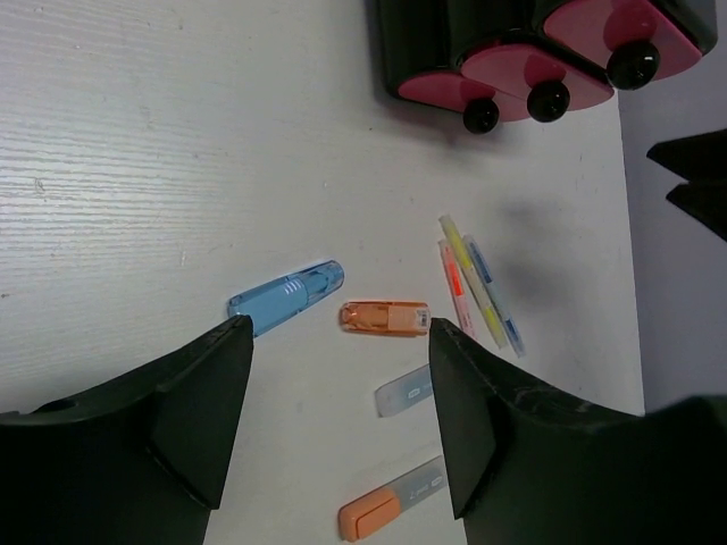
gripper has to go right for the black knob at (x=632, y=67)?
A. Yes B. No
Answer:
A
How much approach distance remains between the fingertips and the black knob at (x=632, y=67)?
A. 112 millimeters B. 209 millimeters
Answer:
B
